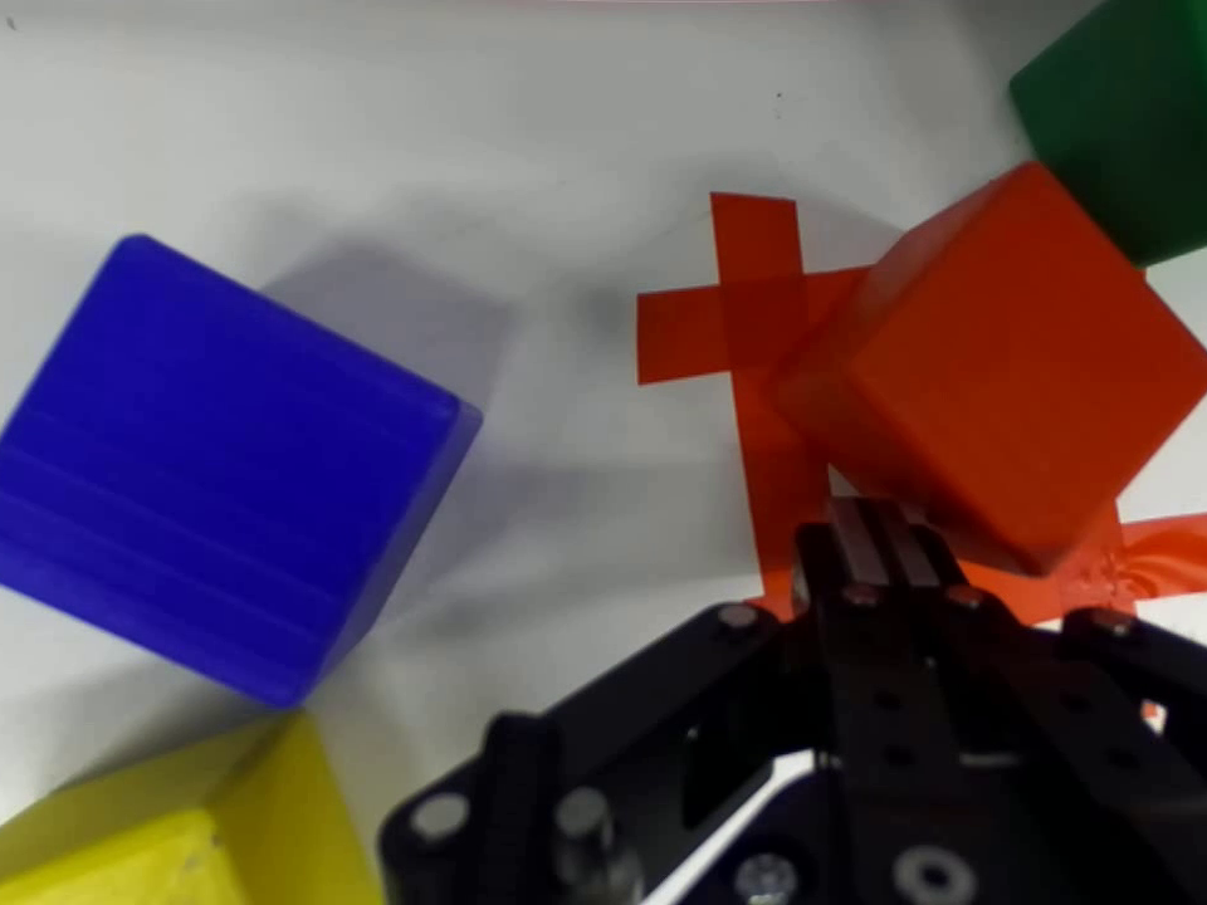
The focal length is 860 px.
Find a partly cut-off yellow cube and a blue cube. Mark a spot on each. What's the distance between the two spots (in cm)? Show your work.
Partly cut-off yellow cube: pixel (213, 827), depth ≈ 11.6 cm
Blue cube: pixel (213, 479), depth ≈ 11.5 cm
Gap in the image plane ≈ 4.7 cm
Depth gap = 11.6 - 11.5 = 0.1 cm
Distance = √(gap in the image plane² + depth gap²) = √(4.7² + 0.1²) = 4.7 cm
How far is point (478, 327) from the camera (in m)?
0.171
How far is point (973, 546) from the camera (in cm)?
15.0
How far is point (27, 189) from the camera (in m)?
0.157
